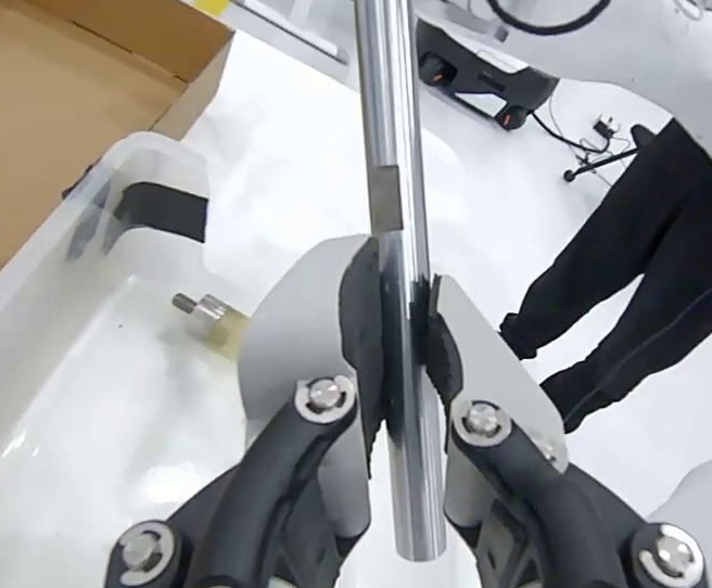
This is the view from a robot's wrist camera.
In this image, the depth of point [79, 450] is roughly 0.258 m.
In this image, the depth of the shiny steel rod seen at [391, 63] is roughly 0.117 m.
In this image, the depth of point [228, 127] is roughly 0.463 m.
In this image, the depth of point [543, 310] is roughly 1.062 m.
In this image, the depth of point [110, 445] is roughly 0.264 m.
